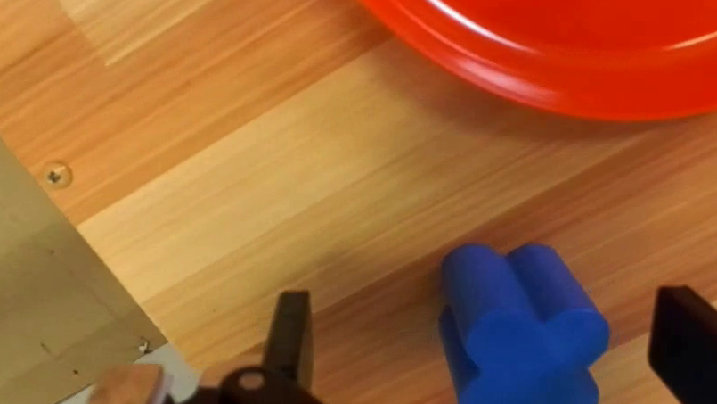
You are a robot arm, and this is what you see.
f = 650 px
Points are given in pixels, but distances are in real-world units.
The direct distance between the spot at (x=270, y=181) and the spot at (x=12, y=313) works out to 19 centimetres.
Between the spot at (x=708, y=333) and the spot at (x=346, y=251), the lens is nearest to the spot at (x=708, y=333).
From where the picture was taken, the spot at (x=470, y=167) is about 18 centimetres away.
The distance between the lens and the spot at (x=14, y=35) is 17 centimetres.
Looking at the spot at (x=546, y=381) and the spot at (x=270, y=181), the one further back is the spot at (x=270, y=181).
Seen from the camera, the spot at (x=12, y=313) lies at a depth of 30 centimetres.
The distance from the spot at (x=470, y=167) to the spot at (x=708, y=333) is 7 centimetres.
